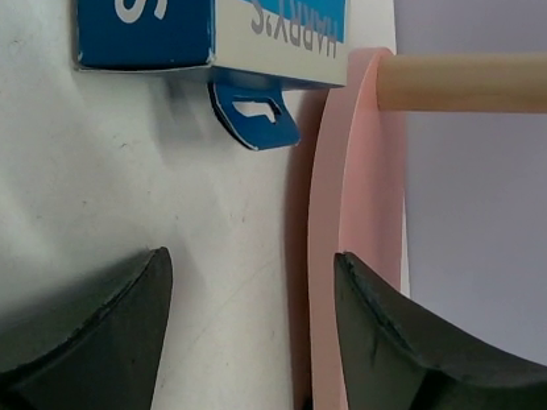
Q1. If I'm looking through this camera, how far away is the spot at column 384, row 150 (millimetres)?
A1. 308

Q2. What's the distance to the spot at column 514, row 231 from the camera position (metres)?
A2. 0.593

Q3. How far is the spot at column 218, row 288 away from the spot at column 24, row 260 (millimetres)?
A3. 91

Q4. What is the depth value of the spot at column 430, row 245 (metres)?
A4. 0.660

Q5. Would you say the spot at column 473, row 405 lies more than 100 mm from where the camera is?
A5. No.

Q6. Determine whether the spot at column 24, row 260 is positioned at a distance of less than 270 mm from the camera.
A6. Yes.

